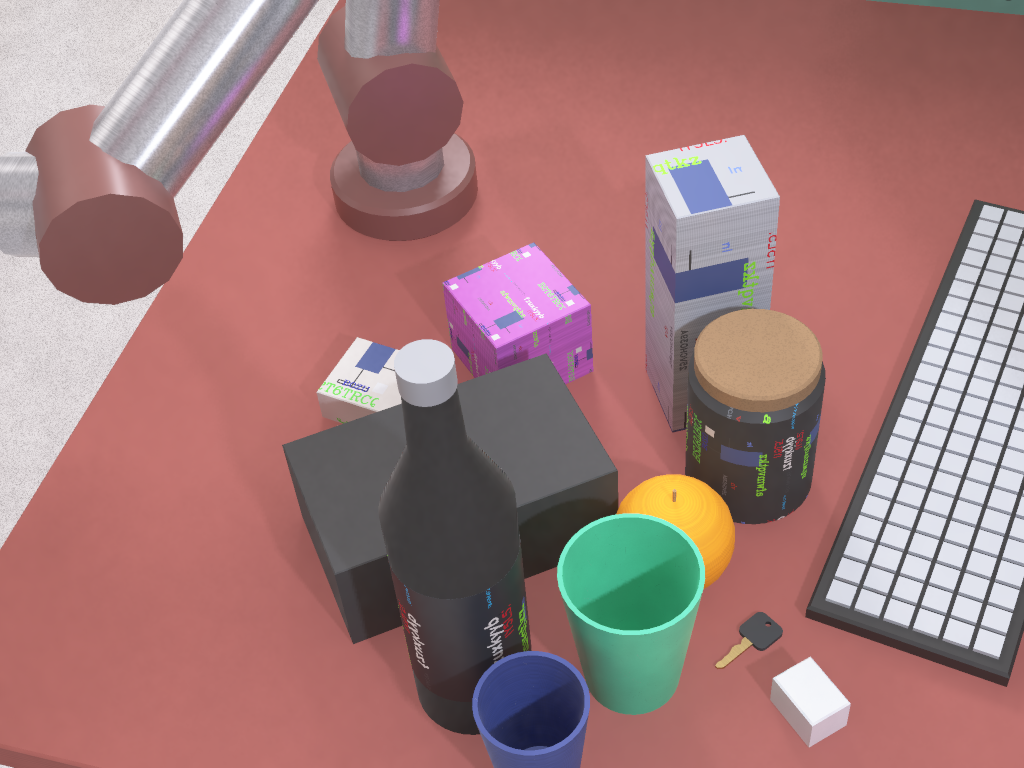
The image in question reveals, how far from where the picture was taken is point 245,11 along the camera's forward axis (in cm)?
98.6

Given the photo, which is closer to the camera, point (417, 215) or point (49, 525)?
point (49, 525)

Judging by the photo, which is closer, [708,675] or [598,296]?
[708,675]

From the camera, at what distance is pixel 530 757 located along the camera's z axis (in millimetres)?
810

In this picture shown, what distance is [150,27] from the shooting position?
2585 millimetres

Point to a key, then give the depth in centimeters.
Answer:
[753, 637], 95.1 centimeters

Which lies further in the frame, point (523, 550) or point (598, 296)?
point (598, 296)

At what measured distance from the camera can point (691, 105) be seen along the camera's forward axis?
133.6 cm

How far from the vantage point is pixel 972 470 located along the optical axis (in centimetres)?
101.3

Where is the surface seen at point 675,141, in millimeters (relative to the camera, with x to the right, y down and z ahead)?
(145, -215, 1302)

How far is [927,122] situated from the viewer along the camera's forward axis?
1297mm

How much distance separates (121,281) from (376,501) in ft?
0.779

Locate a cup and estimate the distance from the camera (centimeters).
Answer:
(631, 595), 93.4 centimeters

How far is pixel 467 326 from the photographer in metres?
1.085

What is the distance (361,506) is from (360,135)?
0.343 m

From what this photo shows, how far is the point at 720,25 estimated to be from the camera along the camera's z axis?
1.417m

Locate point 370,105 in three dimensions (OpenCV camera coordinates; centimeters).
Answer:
(-10.9, -21.5, 113.6)

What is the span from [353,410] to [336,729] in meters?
0.251

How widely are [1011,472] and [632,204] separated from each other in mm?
401
